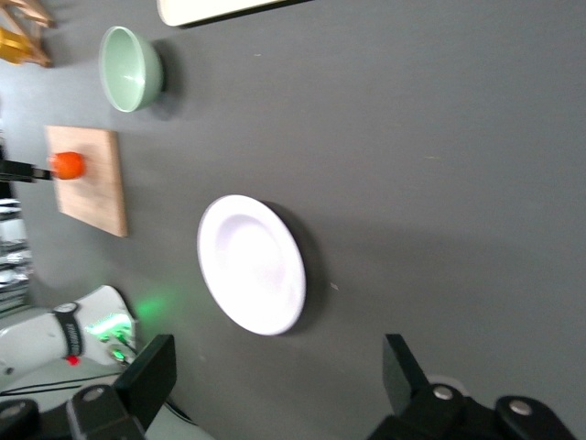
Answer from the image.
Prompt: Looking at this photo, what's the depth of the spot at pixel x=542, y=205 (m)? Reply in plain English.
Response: The camera is separated from the spot at pixel x=542, y=205 by 0.322 m.

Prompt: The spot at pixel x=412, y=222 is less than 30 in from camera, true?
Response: Yes

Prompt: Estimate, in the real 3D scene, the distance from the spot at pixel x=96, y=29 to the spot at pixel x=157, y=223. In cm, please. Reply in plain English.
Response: The distance from the spot at pixel x=96, y=29 to the spot at pixel x=157, y=223 is 41.0 cm.

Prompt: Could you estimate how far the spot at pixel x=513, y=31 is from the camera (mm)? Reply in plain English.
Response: The estimated depth of the spot at pixel x=513, y=31 from the camera is 306 mm.

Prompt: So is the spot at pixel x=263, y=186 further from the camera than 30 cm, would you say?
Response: Yes

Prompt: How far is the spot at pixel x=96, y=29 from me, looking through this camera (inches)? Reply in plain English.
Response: The depth of the spot at pixel x=96, y=29 is 28.0 in.

